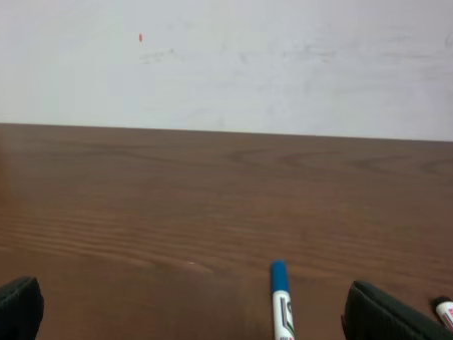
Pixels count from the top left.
**Question:** Gripper needs to face the blue-capped marker. What's the shift across and up/down?
A. left 7cm, up 14cm
B. left 7cm, down 14cm
C. right 7cm, up 14cm
D. right 7cm, down 14cm
**Answer:** D

**Question:** Give me the depth of the blue-capped marker.
A. 94cm
B. 25cm
C. 48cm
**Answer:** B

